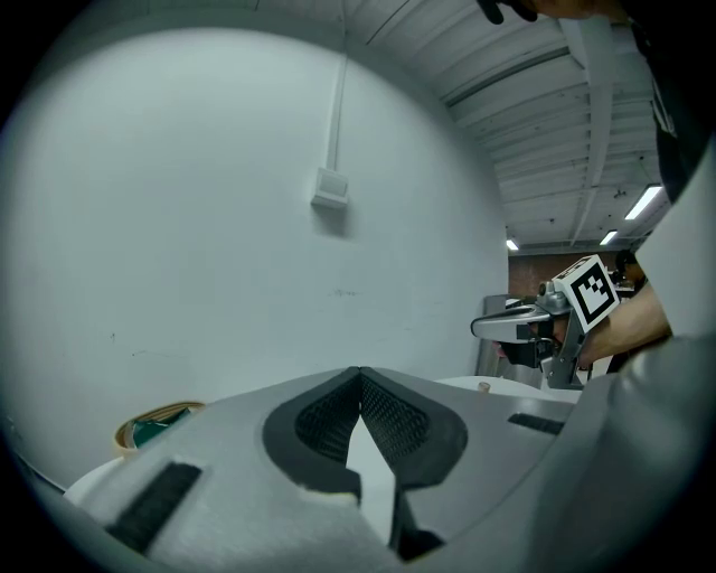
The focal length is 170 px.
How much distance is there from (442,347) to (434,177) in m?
0.81

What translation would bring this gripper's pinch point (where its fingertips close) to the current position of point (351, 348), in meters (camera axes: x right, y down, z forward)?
(-0.027, 0.125, 0.352)

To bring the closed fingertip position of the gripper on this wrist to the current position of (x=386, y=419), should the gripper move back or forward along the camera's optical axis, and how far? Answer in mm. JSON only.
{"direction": "back", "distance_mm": 35}

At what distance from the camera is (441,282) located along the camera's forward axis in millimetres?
692

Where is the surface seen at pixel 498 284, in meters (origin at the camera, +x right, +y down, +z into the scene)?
(1.196, -0.008, 1.203)

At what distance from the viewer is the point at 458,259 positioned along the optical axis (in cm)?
77.7

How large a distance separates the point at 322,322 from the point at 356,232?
10.39 inches

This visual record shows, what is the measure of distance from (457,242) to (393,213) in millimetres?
447

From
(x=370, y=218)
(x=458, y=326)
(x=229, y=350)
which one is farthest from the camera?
(x=458, y=326)

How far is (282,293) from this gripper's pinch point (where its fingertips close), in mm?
311

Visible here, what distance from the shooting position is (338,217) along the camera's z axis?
1.419ft

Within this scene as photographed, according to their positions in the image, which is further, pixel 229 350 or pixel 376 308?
pixel 376 308

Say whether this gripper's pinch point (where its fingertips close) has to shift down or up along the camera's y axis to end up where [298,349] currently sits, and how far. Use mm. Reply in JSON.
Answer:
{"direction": "down", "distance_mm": 101}

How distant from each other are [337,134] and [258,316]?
554 mm

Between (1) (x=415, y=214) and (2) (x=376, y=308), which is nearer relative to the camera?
(2) (x=376, y=308)

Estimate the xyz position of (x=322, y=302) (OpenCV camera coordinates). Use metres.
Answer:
(-0.090, 0.043, 0.415)

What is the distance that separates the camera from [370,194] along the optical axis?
0.49m

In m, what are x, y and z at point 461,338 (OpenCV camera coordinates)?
(0.567, 0.292, 0.826)

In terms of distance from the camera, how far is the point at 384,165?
1.695 feet

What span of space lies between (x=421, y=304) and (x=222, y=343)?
2.046ft

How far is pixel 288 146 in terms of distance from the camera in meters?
0.34

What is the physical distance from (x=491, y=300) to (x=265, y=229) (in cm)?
125.9

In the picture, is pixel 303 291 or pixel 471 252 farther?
pixel 471 252

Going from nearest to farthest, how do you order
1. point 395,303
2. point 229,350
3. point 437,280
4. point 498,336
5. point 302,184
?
point 498,336, point 229,350, point 302,184, point 395,303, point 437,280

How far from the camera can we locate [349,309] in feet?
1.50

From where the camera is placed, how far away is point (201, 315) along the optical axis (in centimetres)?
26.7

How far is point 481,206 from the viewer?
1.01m
